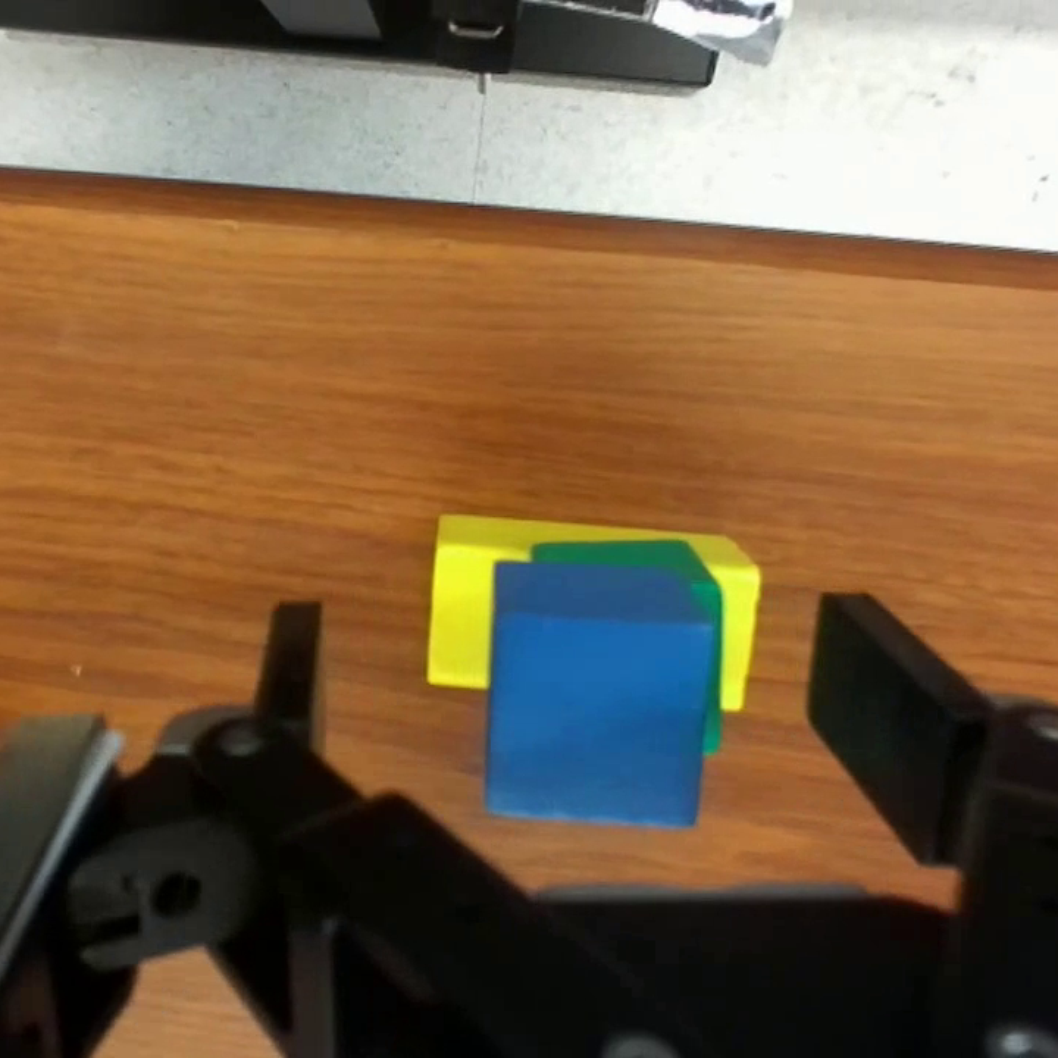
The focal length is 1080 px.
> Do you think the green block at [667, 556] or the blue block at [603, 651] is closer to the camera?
the blue block
